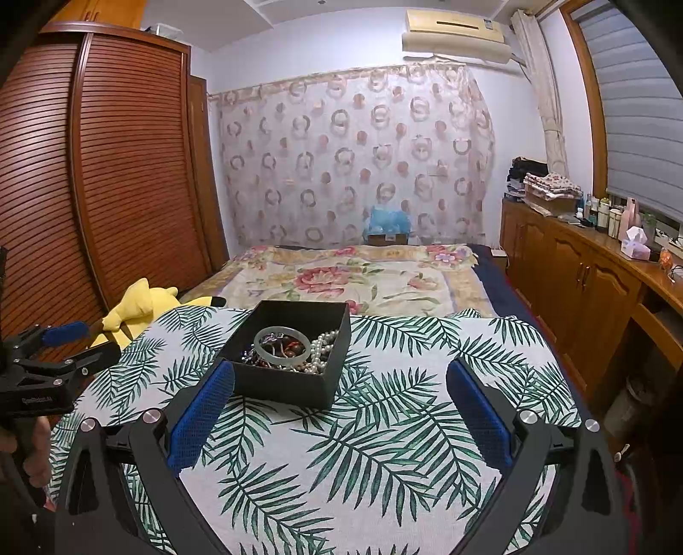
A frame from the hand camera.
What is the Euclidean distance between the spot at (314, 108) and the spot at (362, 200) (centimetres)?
89.0
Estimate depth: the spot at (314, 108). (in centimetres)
176.5
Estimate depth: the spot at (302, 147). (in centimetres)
192.9
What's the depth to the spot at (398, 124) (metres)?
1.743
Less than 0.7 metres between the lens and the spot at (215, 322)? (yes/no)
Yes
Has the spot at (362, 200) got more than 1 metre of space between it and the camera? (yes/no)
Yes
